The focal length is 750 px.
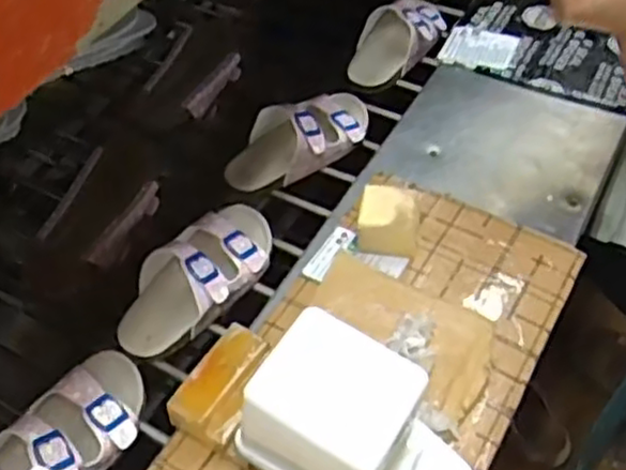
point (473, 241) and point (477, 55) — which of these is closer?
point (473, 241)

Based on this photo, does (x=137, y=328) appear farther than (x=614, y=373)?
No

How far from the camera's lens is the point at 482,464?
62.6cm

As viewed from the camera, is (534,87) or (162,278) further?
(534,87)

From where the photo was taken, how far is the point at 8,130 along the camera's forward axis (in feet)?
3.215

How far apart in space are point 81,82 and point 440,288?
100.5 centimetres

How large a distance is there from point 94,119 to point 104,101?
42 millimetres

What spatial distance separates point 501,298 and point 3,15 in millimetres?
555

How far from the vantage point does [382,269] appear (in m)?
0.763

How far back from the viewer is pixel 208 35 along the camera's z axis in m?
1.075

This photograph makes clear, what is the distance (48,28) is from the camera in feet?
1.233

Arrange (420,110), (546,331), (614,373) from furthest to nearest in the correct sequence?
(614,373) > (420,110) > (546,331)

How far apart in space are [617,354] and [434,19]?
2.586 feet

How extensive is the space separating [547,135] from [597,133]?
0.055 meters

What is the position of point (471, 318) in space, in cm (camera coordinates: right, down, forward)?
(14.5, 7.7, 70.2)

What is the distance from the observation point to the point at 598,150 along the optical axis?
2.893 feet

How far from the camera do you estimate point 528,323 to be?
2.376 ft

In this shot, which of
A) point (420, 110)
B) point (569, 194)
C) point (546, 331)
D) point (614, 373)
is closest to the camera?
point (546, 331)

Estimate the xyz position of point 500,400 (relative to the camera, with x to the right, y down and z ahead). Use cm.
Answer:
(16.3, 14.5, 67.1)

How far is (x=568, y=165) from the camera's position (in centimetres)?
87.6

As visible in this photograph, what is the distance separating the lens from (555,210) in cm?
83.2

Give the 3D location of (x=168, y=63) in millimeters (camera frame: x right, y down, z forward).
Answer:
(-198, -235, 1022)

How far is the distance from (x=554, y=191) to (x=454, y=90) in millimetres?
195
